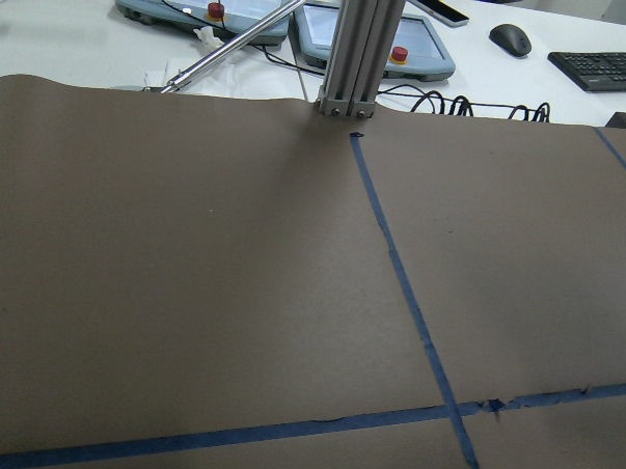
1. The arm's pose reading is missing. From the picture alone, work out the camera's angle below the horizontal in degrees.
47
